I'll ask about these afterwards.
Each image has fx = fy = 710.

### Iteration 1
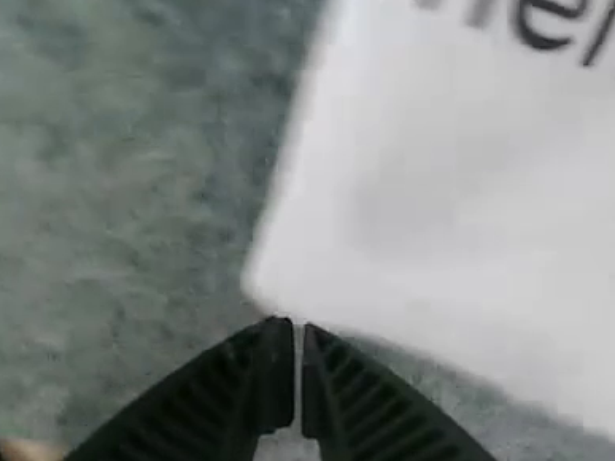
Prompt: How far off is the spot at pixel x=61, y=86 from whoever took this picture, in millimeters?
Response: about 179 millimeters


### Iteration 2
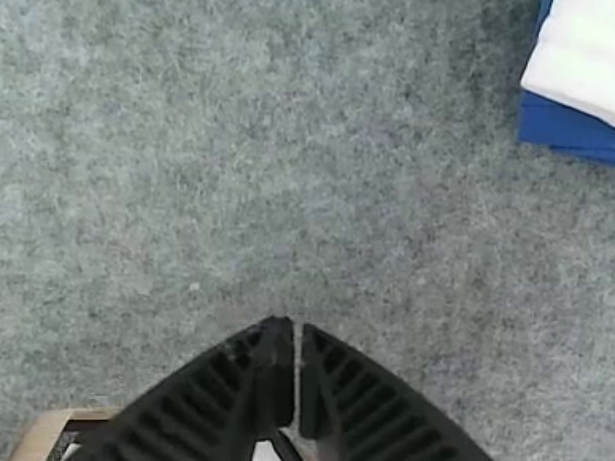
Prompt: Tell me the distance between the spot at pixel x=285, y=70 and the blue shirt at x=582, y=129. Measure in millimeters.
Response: about 85 millimeters

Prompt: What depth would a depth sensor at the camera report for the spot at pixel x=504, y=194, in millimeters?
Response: about 219 millimeters

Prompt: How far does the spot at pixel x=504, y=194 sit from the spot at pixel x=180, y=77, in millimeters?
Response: about 104 millimeters


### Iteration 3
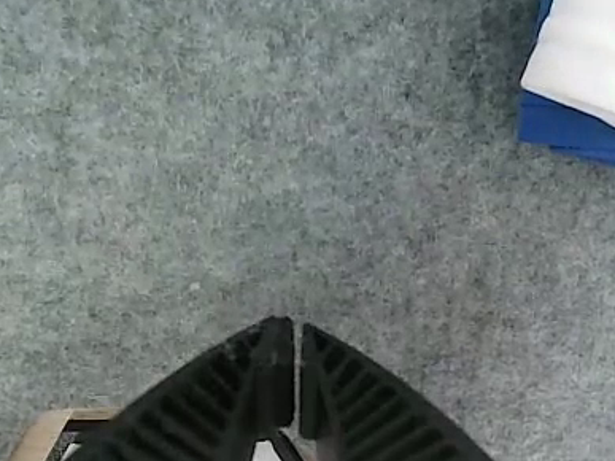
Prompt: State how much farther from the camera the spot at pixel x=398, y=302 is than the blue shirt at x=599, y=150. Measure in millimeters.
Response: about 41 millimeters

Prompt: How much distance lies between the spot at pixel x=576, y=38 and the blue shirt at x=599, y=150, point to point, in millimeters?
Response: about 35 millimeters

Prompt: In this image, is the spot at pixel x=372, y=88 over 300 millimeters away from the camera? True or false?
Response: false

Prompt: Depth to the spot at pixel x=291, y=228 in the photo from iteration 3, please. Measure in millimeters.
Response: about 222 millimeters

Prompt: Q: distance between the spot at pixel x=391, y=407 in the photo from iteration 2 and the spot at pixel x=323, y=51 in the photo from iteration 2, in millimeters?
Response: about 127 millimeters

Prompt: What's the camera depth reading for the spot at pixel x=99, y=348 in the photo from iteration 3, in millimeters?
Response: about 232 millimeters

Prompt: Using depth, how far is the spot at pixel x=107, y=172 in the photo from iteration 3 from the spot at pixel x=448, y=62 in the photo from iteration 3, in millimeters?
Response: about 106 millimeters

